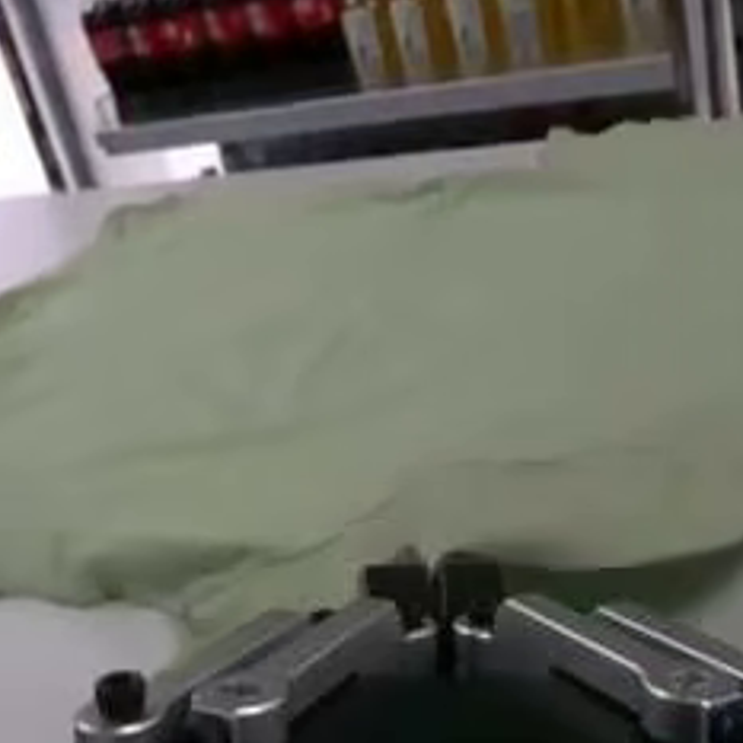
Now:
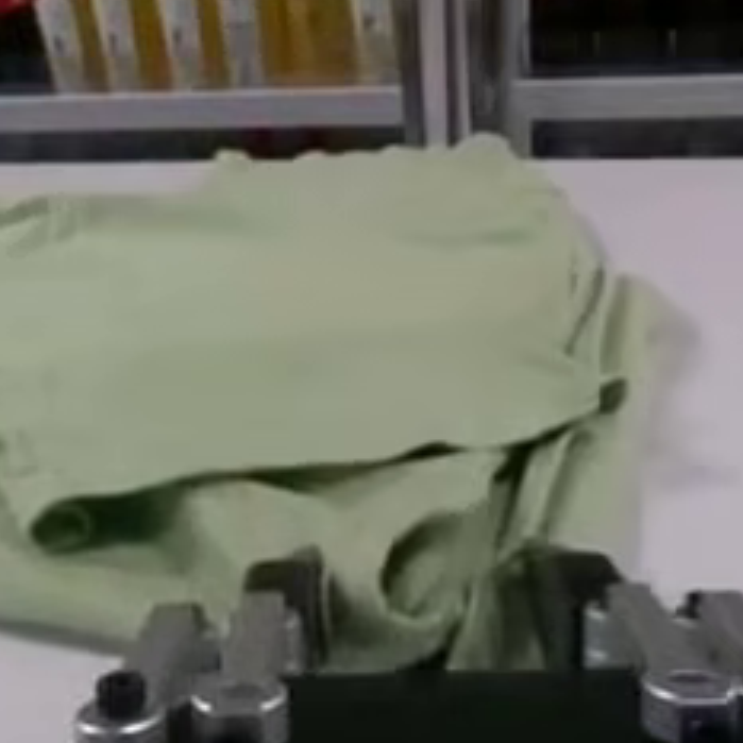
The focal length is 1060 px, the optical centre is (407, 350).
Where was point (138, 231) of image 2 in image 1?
[498, 198]
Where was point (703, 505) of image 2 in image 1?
out of view
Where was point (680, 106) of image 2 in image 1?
out of view
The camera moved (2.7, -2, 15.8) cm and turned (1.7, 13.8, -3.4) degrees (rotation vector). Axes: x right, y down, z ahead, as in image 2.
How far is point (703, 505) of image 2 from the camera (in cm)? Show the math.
In image 1: out of view, so can't triangulate
Estimated depth ≈ 28.1 cm
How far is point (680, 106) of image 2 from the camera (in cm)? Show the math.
In image 1: out of view, so can't triangulate
Estimated depth ≈ 103.2 cm
